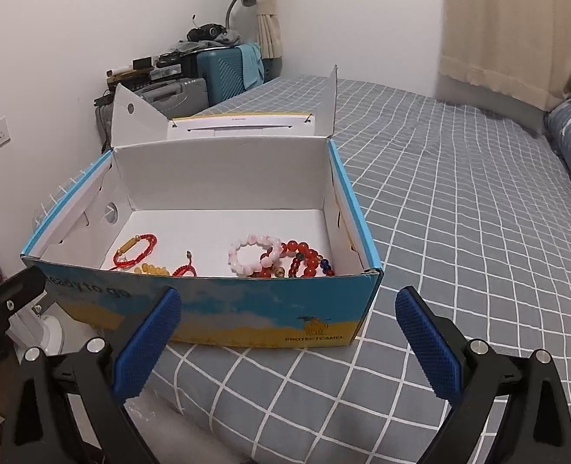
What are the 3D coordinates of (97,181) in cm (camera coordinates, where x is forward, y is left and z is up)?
(30.2, 26.6, 6.6)

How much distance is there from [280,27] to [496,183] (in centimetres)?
128.4

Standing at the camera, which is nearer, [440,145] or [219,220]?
[219,220]

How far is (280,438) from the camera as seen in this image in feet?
0.571

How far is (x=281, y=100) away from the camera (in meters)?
1.002

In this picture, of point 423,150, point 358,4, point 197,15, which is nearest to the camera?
point 423,150

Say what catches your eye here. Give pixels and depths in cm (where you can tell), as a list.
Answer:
- pink bead bracelet (253, 257)
- bed (457, 216): 39.8 cm
- yellow bead bracelet (150, 268)
- small red cord bracelet (184, 269)

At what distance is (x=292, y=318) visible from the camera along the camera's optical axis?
0.202 meters

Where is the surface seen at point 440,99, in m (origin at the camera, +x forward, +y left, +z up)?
(0.972, -0.723, 0.609)

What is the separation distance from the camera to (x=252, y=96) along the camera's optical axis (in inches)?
40.76

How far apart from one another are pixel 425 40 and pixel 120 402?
1366mm

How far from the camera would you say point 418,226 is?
0.375 m

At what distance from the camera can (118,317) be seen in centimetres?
21.7

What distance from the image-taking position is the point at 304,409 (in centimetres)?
19.1

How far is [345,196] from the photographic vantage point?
9.75 inches

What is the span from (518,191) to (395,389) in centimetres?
63.9

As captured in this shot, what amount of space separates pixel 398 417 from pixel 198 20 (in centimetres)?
157.7

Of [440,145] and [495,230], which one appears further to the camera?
[440,145]
